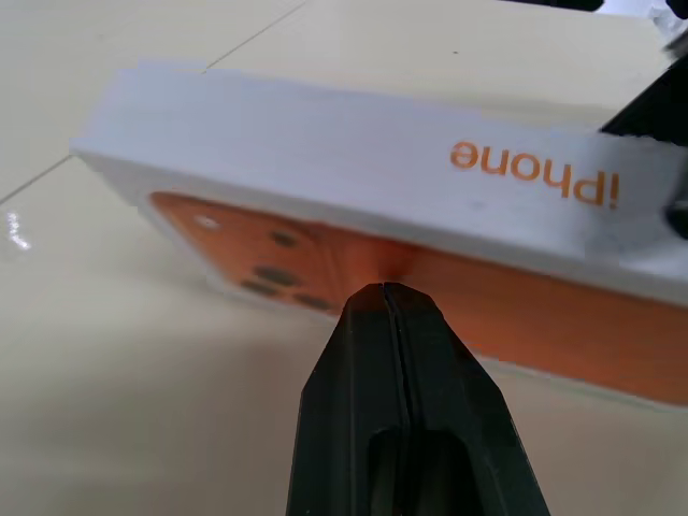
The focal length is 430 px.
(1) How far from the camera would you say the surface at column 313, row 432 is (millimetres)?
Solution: approximately 61 mm
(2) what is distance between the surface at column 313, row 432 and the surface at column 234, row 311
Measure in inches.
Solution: approximately 3.2 in
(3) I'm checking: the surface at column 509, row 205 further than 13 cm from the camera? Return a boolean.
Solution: false
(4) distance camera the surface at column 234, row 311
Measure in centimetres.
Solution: approximately 13.5 cm
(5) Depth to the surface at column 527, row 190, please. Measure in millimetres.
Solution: approximately 77 mm
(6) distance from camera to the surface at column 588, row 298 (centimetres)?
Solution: approximately 8.1 cm
